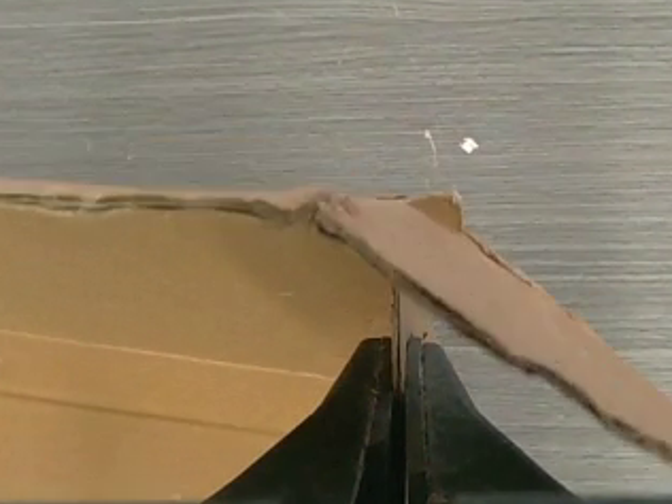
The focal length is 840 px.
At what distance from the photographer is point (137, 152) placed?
0.402 metres

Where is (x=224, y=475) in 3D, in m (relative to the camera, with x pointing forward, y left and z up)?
(0.348, 0.045, -0.092)

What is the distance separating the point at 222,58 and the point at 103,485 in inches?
7.98

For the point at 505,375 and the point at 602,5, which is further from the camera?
the point at 602,5

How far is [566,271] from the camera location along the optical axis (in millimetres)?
358

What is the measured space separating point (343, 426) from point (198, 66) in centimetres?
33.4

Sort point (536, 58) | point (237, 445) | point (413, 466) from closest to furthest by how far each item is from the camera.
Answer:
point (413, 466) < point (237, 445) < point (536, 58)

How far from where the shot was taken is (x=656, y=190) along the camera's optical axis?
14.24 inches

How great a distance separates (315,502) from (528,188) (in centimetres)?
30.9

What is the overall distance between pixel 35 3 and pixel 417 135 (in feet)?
0.679

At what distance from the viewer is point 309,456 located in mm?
93

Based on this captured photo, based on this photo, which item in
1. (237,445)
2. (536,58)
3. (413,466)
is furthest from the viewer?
(536,58)

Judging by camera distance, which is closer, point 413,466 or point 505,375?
point 413,466

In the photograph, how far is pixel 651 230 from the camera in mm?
357

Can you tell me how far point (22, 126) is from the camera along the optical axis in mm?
414

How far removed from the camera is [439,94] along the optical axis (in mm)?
388

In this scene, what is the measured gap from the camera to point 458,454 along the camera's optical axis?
9.1 cm

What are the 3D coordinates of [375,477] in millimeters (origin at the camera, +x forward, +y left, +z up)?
(90, -4, -24)

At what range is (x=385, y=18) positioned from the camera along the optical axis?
1.323 ft

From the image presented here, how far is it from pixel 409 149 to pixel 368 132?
21 mm

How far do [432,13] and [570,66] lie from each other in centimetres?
7.1

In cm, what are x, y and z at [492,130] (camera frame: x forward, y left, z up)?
(38.0, -7.2, 5.6)

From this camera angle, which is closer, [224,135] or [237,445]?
[237,445]
